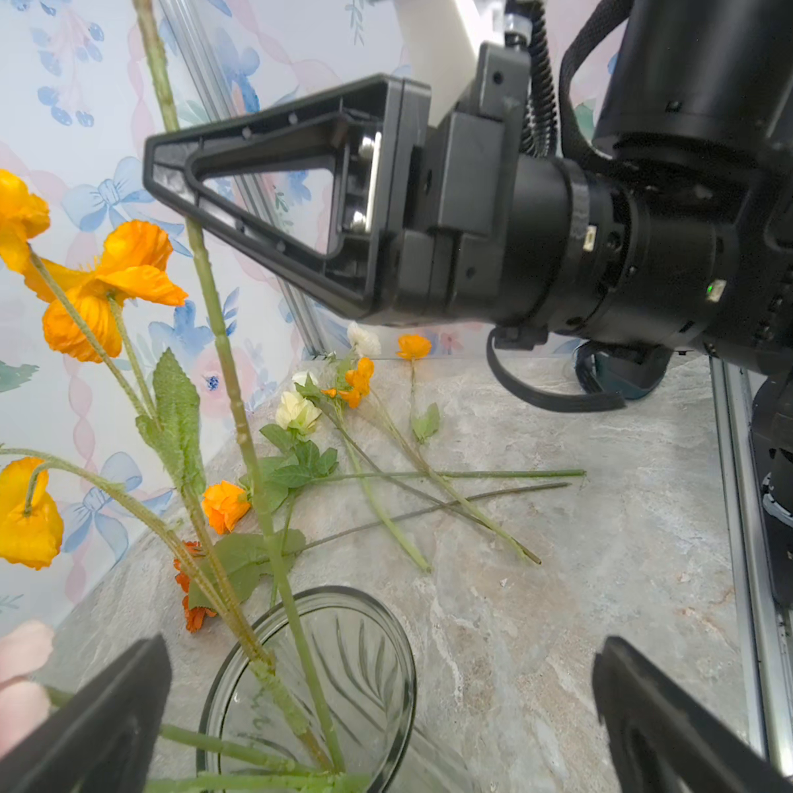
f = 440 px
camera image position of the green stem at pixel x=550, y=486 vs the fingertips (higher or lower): higher
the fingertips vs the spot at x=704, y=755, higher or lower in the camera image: higher
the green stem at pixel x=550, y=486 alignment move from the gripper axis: right by 19.1 centimeters, then down by 21.4 centimeters
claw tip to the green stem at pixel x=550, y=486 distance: 44.7 centimeters
